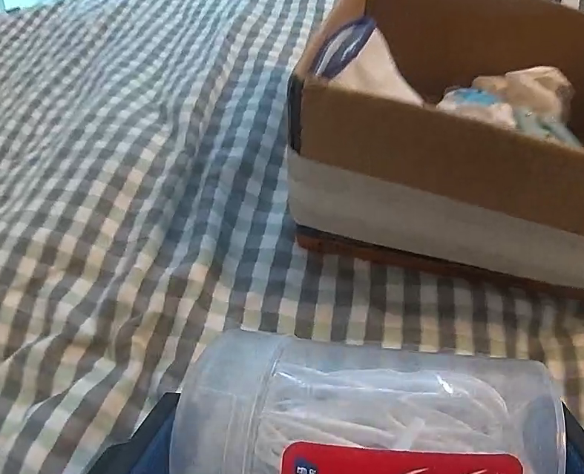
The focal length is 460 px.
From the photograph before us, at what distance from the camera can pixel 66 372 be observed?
19.4 centimetres

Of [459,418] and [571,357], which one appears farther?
[571,357]

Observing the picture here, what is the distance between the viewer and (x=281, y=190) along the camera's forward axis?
286mm

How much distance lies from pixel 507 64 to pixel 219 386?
321 millimetres

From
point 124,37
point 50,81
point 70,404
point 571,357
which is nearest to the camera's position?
point 70,404

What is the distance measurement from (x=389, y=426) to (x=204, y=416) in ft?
0.133

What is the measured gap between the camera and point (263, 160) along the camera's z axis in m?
0.297

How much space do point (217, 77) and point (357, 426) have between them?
1.057 feet

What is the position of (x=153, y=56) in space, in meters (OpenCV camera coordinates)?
(-0.138, -0.175, 0.405)

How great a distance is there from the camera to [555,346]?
0.211 metres

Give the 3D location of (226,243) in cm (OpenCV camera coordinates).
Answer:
(-3.7, 0.3, 25.6)

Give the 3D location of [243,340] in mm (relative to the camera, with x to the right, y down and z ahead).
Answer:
(-13, 26, 113)

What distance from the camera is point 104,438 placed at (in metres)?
0.172

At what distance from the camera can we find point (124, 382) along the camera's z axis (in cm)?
19.4

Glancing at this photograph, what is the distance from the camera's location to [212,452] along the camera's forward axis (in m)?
0.090

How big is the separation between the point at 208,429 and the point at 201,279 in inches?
5.51

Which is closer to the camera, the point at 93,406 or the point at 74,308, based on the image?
the point at 93,406

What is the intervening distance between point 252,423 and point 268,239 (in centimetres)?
17.6

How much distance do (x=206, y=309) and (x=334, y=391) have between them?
13.9 cm

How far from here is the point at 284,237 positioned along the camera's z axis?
0.265 metres

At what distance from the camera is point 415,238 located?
223 millimetres

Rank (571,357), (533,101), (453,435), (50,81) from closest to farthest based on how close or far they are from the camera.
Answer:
(453,435)
(571,357)
(533,101)
(50,81)

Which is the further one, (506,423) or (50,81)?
(50,81)
